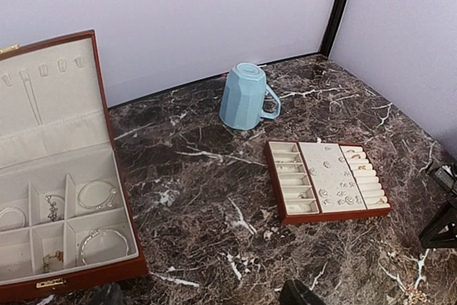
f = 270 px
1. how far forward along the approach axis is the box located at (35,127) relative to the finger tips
26.0 cm
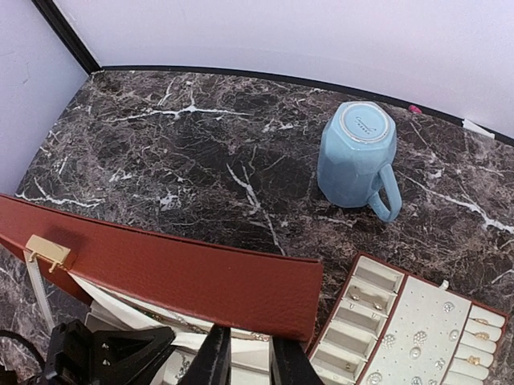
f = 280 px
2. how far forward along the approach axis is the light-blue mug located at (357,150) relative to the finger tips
15.7 cm
